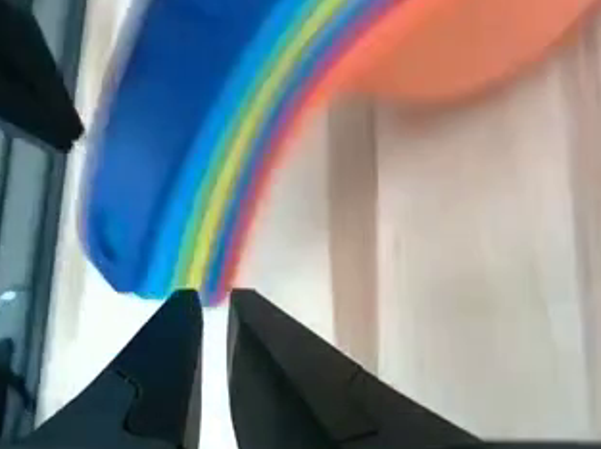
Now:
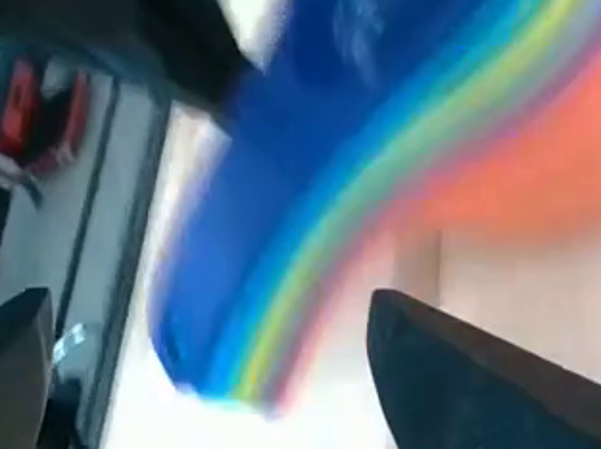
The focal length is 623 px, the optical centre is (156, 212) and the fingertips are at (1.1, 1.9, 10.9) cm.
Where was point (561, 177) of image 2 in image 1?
[489, 32]
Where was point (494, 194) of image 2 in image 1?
[428, 55]
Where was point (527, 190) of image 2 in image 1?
[457, 49]
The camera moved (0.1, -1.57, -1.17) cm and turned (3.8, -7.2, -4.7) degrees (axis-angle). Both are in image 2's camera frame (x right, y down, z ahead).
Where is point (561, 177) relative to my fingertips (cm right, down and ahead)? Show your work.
Same point in image 1: (489, 32)
Lens distortion: small
With the camera's turn undone = (489, 32) rotated by (-3.8, 7.2, 4.7) degrees = (604, 96)
Shift in y = 96 - 177 = -81 px
Pixels from centre = 96 - 212 = -116 px
Depth = (focal length × move down - pixels from centre × move ahead) / shift = (623 × (-1.57) - (-116) × (-1.17)) / (-81) = (-978.11 - 135.72) / (-81) = -1113.83 / (-81) = 13.8 cm
Right of the camera = (x - centre x) × depth / focal length = (561 - 156) × 13.8 / 623 = 9.0 cm
Down from the camera = (y - centre y) × depth / focal length = (177 - 212) × 13.8 / 623 = -0.8 cm
From the fingertips = (right, down, depth) - fingertips = (9.0, -0.8, 13.8) - (1.1, 1.9, 10.9) = (7.9, -2.7, 2.9) cm
Between the fingers? no
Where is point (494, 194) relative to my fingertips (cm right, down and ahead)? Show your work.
Same point in image 1: (428, 55)
Lens distortion: small
With the camera's turn undone = (428, 55) rotated by (-3.8, 7.2, 4.7) degrees = (534, 116)
Shift in y = 116 - 194 = -78 px
Pixels from centre = 116 - 212 = -96 px
Depth = (focal length × move down - pixels from centre × move ahead) / shift = (623 × (-1.57) - (-96) × (-1.17)) / (-78) = (-978.11 - 112.32) / (-78) = -1090.43 / (-78) = 14.0 cm
Right of the camera = (x - centre x) × depth / focal length = (494 - 156) × 14.0 / 623 = 7.6 cm
Down from the camera = (y - centre y) × depth / focal length = (194 - 212) × 14.0 / 623 = -0.4 cm
From the fingertips = (right, down, depth) - fingertips = (7.6, -0.4, 14.0) - (1.1, 1.9, 10.9) = (6.5, -2.3, 3.1) cm
Between the fingers? no
